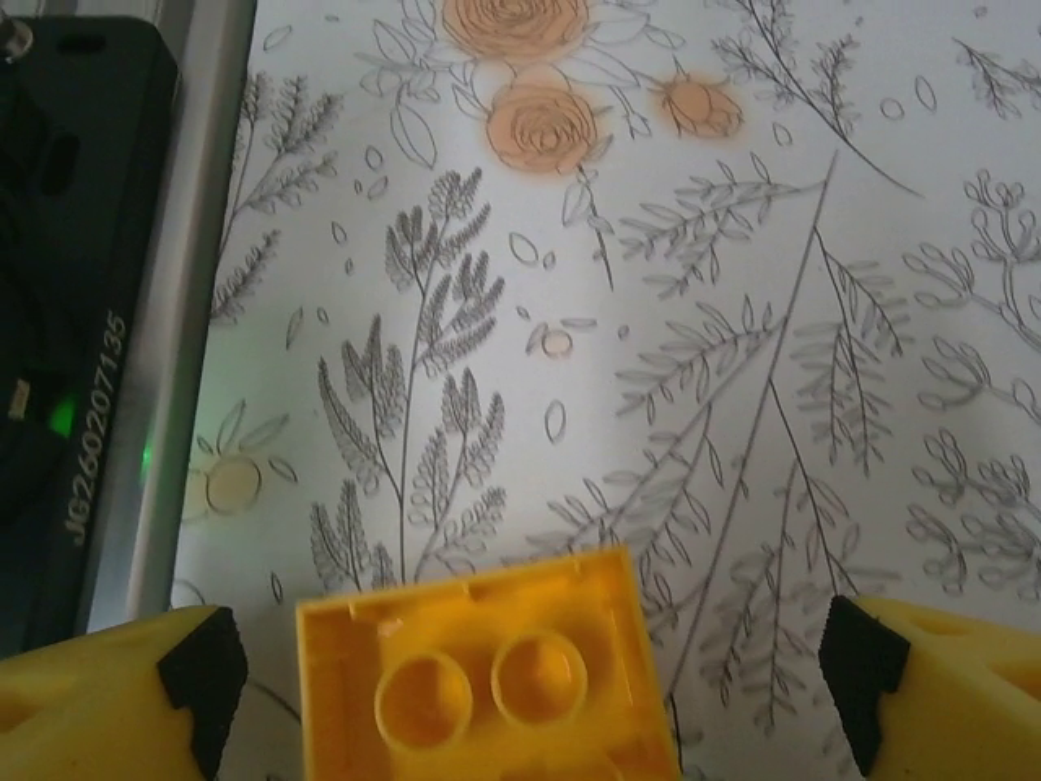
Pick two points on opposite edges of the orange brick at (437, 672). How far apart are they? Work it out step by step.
Real size ~ 4.8 cm
Edge pixels: (301, 678), (652, 664)
Size in pixels = sqrt((652 - 301)**2 + (678 - 664)**2) = 351 px
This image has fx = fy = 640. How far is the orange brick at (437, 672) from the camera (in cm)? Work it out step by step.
Distance from the camera = focal length * real size / size in pixels = 640 * 4.8 / 351 = 8.8 cm
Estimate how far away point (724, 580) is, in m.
0.113
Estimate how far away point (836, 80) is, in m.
0.159
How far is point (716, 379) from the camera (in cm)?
12.7
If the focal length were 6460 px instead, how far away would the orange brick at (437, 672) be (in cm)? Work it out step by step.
Distance from the camera = focal length * real size / size in pixels = 6460 * 4.8 / 351 = 88.3 cm
